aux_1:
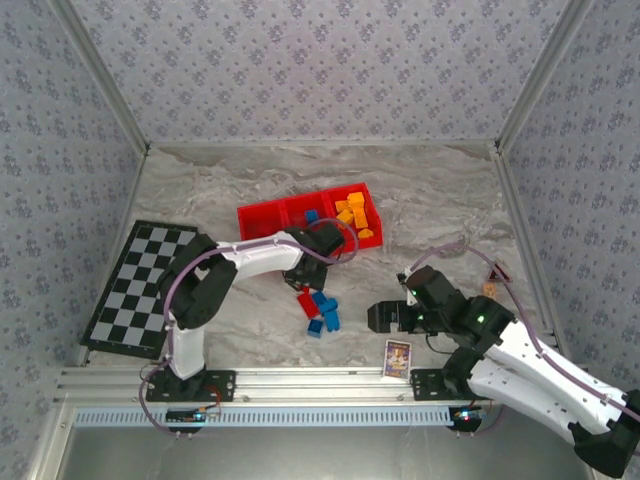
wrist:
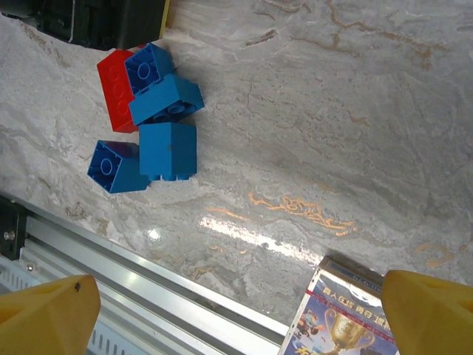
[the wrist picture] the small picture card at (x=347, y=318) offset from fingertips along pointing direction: 48 millimetres.
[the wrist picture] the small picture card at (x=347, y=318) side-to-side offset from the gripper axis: 64 millimetres right.
